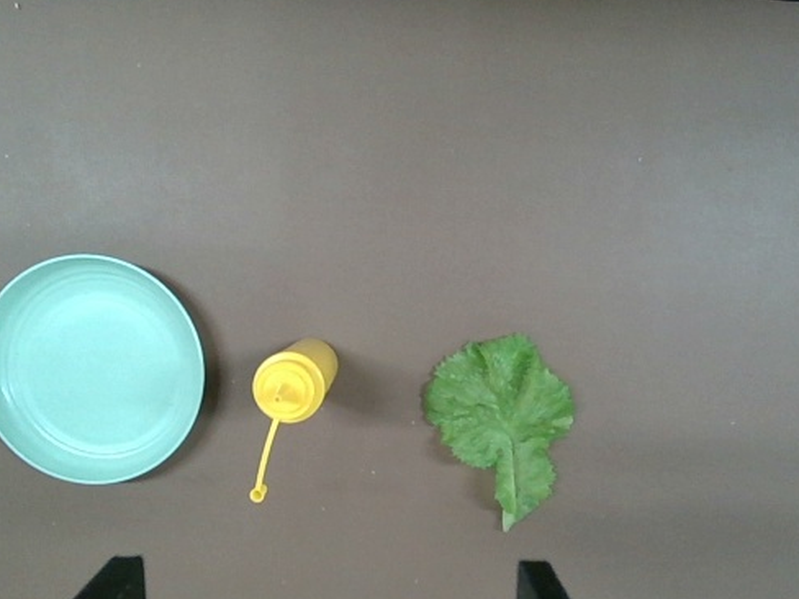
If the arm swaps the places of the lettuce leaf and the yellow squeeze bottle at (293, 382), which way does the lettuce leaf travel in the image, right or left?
left
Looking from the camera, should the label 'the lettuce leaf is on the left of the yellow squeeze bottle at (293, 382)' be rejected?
yes
